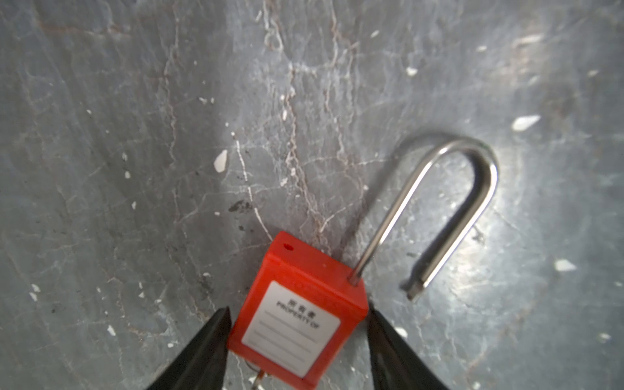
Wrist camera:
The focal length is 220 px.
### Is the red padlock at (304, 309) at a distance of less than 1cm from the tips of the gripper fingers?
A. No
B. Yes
A.

